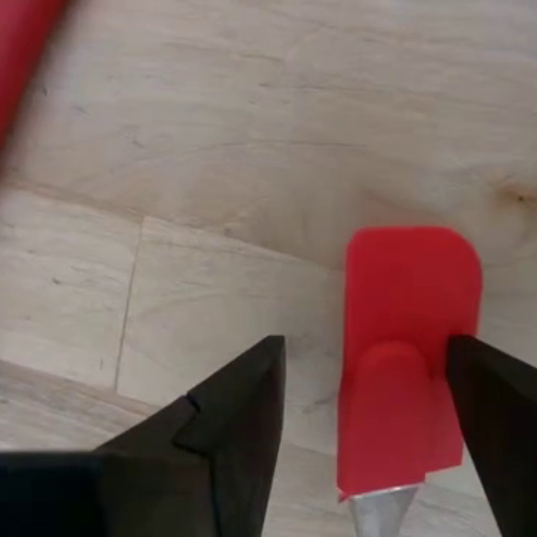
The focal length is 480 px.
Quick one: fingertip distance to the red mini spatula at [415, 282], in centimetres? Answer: 2.4
